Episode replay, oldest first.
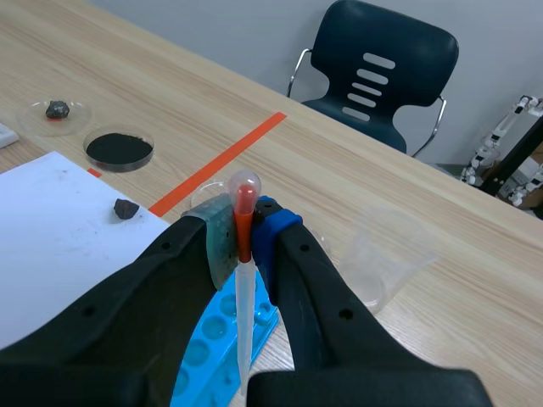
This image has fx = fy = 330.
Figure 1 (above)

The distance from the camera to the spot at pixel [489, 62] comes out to 52.8in.
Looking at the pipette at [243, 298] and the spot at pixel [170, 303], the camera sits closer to the spot at pixel [170, 303].
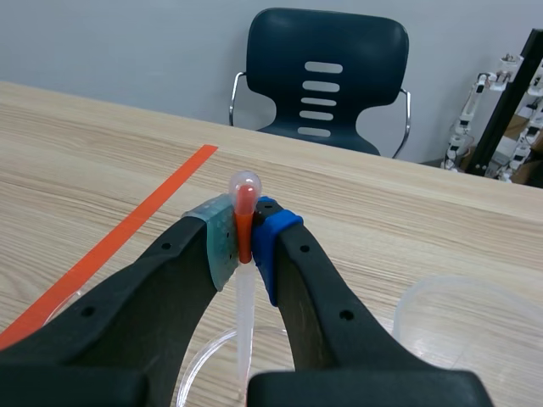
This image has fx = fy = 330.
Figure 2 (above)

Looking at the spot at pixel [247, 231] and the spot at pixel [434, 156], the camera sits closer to the spot at pixel [247, 231].
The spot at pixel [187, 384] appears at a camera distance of 7.6in.
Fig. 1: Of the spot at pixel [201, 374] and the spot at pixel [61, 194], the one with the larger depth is the spot at pixel [61, 194].
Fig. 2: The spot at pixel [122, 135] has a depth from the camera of 16.7in.
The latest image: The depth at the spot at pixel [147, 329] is 2.9in.
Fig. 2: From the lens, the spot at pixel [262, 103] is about 43.2in away.
